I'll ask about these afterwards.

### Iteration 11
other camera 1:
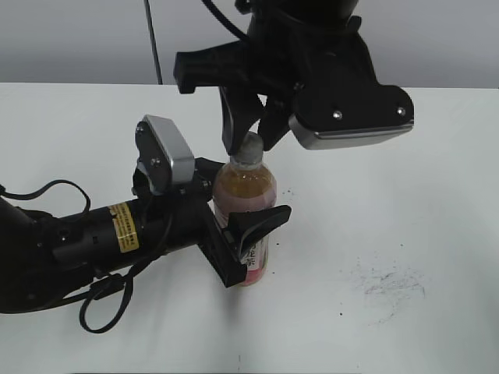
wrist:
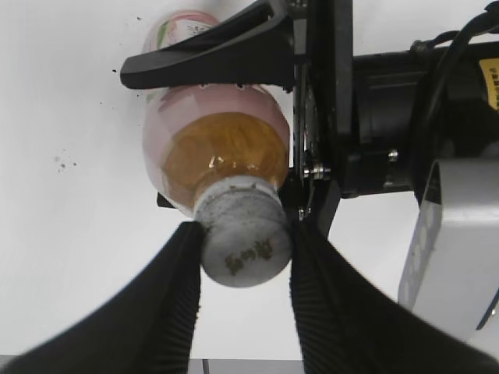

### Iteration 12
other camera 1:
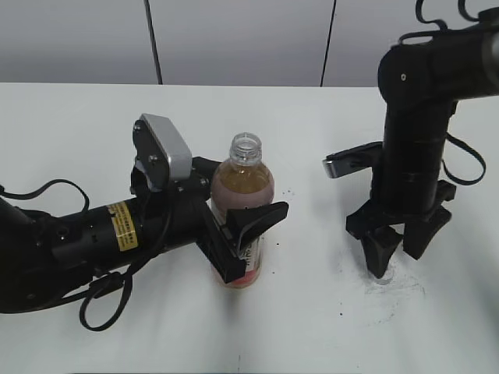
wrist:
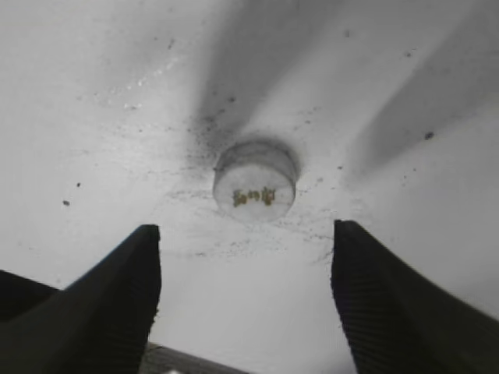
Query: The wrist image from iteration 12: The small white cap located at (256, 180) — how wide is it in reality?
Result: 1.1 inches
